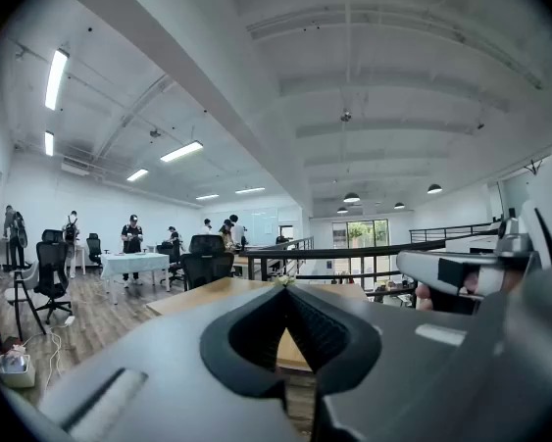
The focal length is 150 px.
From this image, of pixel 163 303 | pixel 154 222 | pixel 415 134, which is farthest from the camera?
pixel 154 222

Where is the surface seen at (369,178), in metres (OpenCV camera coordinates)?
(3.676, -1.668, 5.061)

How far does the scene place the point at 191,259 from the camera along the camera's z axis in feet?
4.305

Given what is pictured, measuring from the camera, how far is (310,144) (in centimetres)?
389.0

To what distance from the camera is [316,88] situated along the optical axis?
6.545 feet

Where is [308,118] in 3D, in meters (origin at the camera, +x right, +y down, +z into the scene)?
(0.724, -2.408, 2.950)

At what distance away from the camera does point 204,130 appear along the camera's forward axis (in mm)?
3167

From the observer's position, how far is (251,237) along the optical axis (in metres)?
6.168

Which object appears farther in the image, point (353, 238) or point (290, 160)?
point (353, 238)

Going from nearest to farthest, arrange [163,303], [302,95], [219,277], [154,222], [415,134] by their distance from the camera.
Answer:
[163,303] → [219,277] → [302,95] → [415,134] → [154,222]

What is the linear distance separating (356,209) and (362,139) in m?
3.566

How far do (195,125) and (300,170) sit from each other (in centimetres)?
310.3

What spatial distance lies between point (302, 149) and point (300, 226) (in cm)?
302.0

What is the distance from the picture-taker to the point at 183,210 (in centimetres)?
607.6

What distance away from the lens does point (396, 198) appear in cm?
544.1

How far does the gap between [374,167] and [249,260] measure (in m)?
5.539

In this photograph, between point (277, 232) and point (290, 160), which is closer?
point (290, 160)

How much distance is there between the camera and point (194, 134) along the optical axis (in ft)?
10.646

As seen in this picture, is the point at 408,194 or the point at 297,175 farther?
the point at 408,194

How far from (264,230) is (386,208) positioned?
18.500ft

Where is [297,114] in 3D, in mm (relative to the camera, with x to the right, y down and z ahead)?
(451, -2402, 2834)

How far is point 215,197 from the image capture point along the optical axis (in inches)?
251.75

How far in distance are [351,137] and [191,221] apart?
7.034 metres
